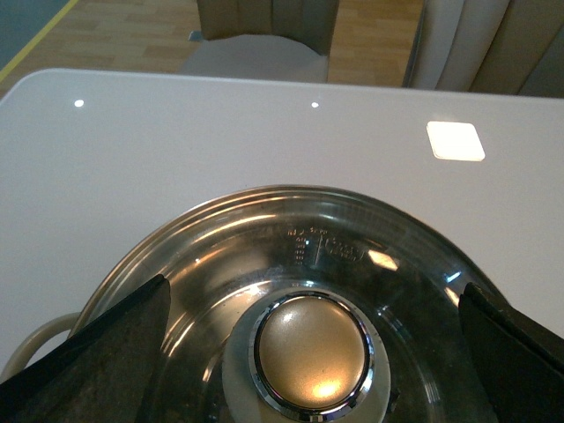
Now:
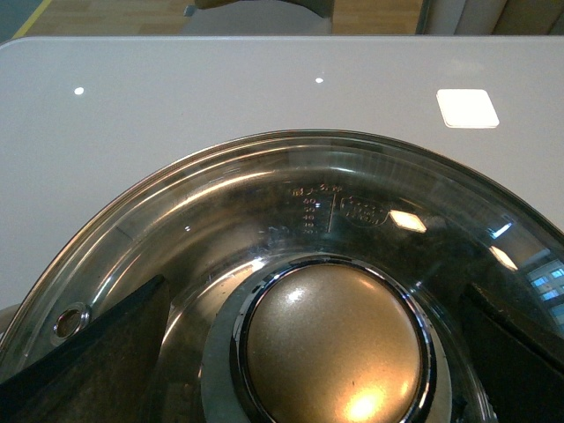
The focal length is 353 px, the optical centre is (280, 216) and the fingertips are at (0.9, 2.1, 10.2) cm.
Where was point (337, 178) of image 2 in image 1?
[324, 223]
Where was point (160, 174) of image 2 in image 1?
[180, 217]
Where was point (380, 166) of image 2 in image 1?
[359, 217]
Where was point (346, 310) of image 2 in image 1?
[321, 327]
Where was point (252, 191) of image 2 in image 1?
[255, 231]
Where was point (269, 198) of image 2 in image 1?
[268, 236]
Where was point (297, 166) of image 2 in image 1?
[292, 212]
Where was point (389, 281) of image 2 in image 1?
[352, 312]
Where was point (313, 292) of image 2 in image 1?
[301, 315]
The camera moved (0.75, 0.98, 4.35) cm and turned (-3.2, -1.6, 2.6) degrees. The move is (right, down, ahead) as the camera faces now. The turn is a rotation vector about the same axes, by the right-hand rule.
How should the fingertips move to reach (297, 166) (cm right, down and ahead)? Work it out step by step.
Match in image 1: (292, 212)
Lens distortion: small
Corrected for the turn = (292, 212) rotated by (3.2, 1.6, -2.6) degrees = (301, 191)
Shift in y = 191 - 166 = 25 px
Pixels from centre = 191 - 216 = -25 px
Depth = (focal length · move down - pixels from centre · move ahead) / shift = (353 · 0.98 - (-25) · 4.35) / 25 = (345.94 - (-108.75)) / 25 = 454.69 / 25 = 18.2 cm
Right of the camera = (x - centre x) · depth / focal length = (297 - 280) · 18.2 / 353 = 0.9 cm
Down from the camera = (y - centre y) · depth / focal length = (166 - 216) · 18.2 / 353 = -2.6 cm
From the fingertips = (right, down, depth) - fingertips = (0.9, -2.6, 18.2) - (0.9, 2.1, 10.2) = (0.0, -4.7, 8.0) cm
Between the fingers? no
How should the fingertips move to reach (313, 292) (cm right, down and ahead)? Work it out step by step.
Match in image 1: (301, 315)
Lens distortion: small
Corrected for the turn = (301, 315) rotated by (3.2, 1.6, -2.6) degrees = (315, 293)
Shift in x = 315 - 313 = 2 px, too small to triangulate
Depth ≈ 8.6 cm
Right of the camera = (x - centre x) · depth / focal length = (313 - 280) · 8.6 / 353 = 0.8 cm
Down from the camera = (y - centre y) · depth / focal length = (292 - 216) · 8.6 / 353 = 1.9 cm
From the fingertips = (right, down, depth) - fingertips = (0.8, 1.9, 8.6) - (0.9, 2.1, 10.2) = (-0.1, -0.2, -1.6) cm
Between the fingers? maybe
